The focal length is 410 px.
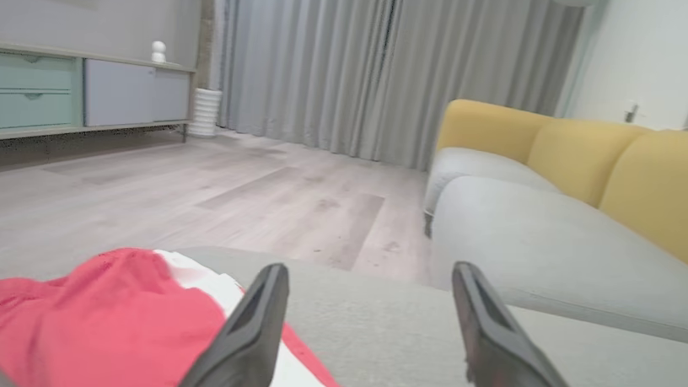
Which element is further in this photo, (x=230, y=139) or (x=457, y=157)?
(x=230, y=139)

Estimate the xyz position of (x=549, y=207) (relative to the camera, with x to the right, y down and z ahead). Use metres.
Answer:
(0.592, 0.041, 1.158)

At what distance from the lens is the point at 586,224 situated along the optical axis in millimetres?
1023

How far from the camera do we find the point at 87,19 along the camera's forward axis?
7.956ft

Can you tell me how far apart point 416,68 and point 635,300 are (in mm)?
3285

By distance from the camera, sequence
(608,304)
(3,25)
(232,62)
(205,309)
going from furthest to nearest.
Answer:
(232,62), (3,25), (608,304), (205,309)

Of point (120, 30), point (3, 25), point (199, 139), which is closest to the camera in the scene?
point (3, 25)

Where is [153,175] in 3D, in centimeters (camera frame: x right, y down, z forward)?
(-92.4, -8.1, 206.9)

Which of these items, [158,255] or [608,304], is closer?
[158,255]

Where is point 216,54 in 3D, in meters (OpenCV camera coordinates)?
(-1.129, -1.225, 3.888)

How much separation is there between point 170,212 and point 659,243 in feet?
5.464

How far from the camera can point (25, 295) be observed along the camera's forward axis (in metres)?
0.317

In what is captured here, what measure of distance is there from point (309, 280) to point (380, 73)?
11.430 feet

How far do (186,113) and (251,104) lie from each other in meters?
1.082

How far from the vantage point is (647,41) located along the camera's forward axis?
7.137 feet

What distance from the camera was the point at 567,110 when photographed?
321.4cm

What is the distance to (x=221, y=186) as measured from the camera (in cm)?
211.3

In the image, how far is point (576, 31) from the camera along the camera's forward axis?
3385 mm

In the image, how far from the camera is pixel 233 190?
6.765 feet

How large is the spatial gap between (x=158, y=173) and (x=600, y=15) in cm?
314.4

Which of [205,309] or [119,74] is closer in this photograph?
[205,309]

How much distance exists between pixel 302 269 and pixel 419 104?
341.5 centimetres

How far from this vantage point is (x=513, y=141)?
108.26 inches
